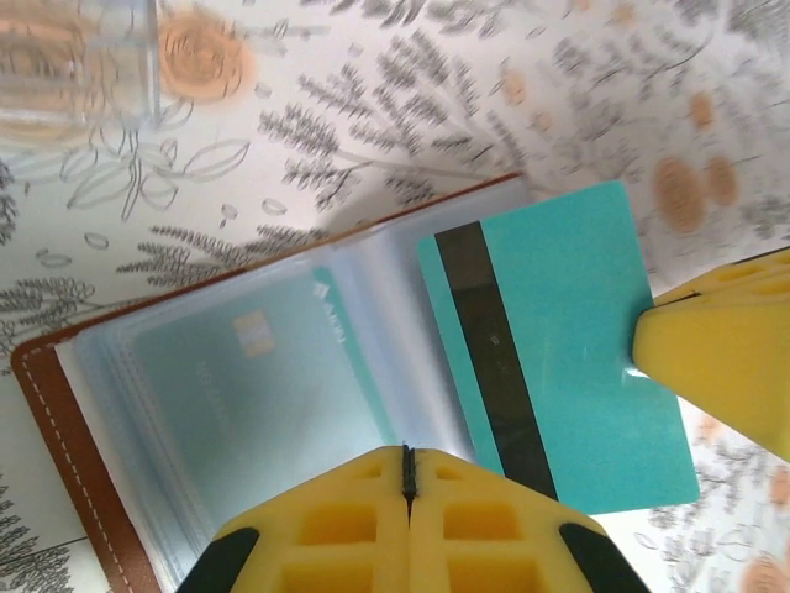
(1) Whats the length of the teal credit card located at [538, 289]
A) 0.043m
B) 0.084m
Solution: B)
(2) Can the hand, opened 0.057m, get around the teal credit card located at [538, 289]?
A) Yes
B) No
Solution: A)
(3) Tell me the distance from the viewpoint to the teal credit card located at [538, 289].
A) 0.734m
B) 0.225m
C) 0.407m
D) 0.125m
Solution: D)
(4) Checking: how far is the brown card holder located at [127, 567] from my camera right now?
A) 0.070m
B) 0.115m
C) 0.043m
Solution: B)
